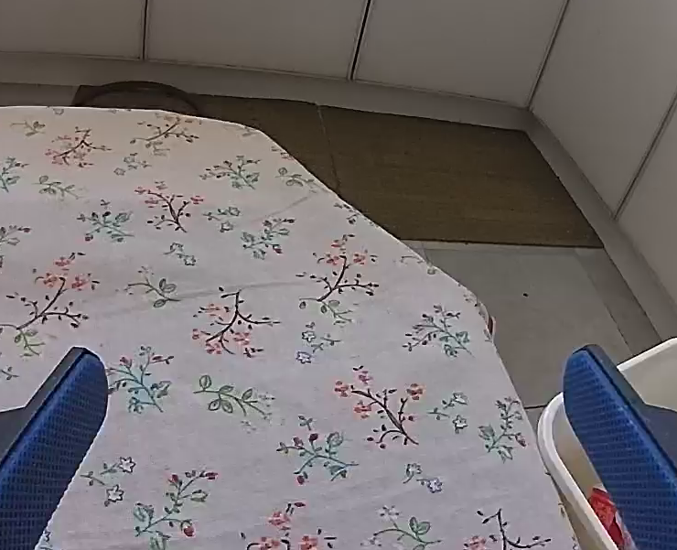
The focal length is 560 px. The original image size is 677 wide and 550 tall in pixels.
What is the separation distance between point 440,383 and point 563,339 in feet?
1.634

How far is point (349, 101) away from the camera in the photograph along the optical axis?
3.565ft

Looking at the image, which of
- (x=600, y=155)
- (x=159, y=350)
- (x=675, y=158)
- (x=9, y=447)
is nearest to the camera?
(x=9, y=447)

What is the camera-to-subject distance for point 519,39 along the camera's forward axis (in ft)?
3.318

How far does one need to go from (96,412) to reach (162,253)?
285mm

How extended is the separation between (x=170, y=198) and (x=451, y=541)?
30.7 centimetres

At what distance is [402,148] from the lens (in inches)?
41.44

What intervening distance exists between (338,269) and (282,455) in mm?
155

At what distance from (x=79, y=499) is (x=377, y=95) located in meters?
0.984

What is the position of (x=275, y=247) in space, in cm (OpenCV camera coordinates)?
(-4.6, -2.0, 41.0)

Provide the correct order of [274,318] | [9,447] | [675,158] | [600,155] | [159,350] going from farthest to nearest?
[600,155] > [675,158] > [274,318] > [159,350] > [9,447]

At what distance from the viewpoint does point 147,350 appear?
0.324 meters

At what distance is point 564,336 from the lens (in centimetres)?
77.5

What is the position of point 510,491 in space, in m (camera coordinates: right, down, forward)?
(0.098, 0.127, 0.299)

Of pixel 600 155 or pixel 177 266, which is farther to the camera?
pixel 600 155

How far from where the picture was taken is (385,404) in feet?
1.085

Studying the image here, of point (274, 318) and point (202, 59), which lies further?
point (202, 59)

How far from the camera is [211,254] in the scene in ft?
1.268

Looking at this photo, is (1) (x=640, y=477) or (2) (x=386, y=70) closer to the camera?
(1) (x=640, y=477)

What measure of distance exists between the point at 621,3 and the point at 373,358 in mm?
825

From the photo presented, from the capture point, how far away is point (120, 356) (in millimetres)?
316

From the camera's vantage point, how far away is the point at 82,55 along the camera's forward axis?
3.012ft

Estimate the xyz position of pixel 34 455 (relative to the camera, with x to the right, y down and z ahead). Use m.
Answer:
(-0.049, 0.031, 0.079)
